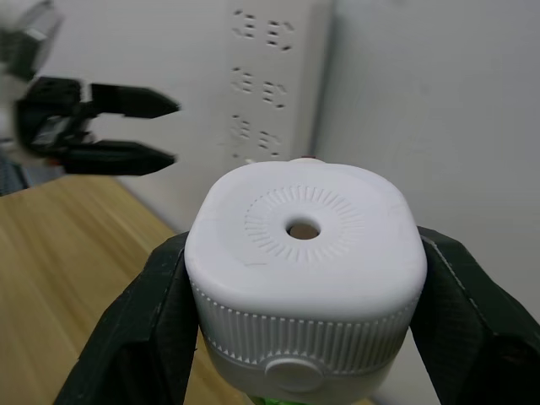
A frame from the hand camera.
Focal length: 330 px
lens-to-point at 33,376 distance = 34 cm
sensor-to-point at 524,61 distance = 17 cm
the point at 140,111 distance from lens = 28 cm
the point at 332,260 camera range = 7 cm
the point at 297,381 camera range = 7 cm
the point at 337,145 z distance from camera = 26 cm
